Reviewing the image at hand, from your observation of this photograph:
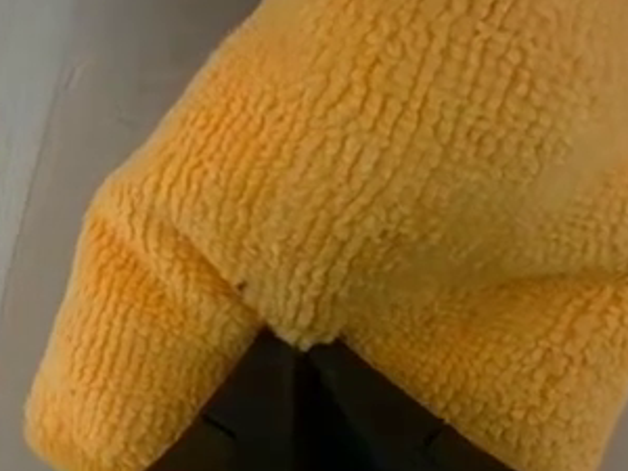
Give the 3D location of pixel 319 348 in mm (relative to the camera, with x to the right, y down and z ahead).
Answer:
(0, 16, 96)

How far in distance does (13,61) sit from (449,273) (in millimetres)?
100

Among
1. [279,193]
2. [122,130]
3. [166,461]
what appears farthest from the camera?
[122,130]

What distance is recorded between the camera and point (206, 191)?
0.09 meters

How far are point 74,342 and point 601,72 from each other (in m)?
0.08

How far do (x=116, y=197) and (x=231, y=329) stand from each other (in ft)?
0.08

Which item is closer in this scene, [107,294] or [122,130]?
[107,294]

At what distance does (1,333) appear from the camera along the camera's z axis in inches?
4.86

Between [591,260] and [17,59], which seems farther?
[17,59]

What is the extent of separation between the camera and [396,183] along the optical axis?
0.09 meters

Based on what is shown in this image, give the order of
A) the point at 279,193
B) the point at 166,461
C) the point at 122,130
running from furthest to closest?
the point at 122,130
the point at 279,193
the point at 166,461

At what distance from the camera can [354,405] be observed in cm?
7.9

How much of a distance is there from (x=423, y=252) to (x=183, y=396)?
0.124ft

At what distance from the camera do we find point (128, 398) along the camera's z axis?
90 mm

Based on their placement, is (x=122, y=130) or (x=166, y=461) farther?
(x=122, y=130)

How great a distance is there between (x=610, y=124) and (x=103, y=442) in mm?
80

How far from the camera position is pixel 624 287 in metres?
0.10

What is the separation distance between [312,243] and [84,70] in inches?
2.84

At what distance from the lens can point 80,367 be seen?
91 mm

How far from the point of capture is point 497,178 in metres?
0.09

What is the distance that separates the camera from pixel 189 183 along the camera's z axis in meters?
0.09

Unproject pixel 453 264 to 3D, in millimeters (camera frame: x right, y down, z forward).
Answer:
(18, 4, 93)

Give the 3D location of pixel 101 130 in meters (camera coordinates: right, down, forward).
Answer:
(-0.042, -0.020, 0.129)
